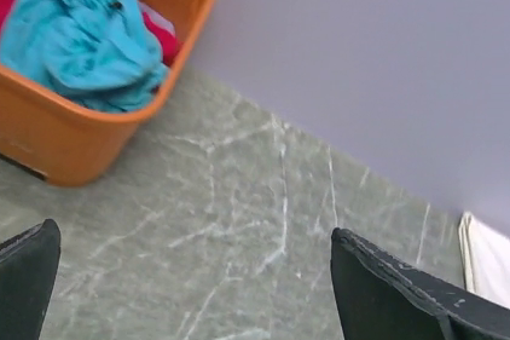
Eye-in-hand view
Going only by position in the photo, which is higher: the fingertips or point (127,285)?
the fingertips
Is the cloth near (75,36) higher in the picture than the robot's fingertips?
yes
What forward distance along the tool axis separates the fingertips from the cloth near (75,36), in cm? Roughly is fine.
37 cm
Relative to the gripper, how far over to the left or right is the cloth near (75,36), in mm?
150 mm left
